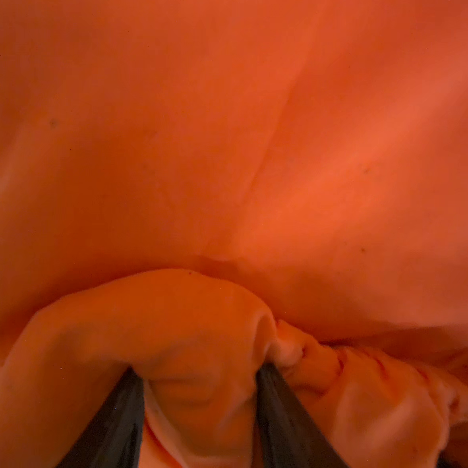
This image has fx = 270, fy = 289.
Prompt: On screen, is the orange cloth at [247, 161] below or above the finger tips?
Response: above

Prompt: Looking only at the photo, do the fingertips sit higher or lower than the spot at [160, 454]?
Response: higher

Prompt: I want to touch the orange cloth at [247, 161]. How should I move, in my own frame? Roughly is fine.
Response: right 13 mm, up 69 mm and forward 13 mm

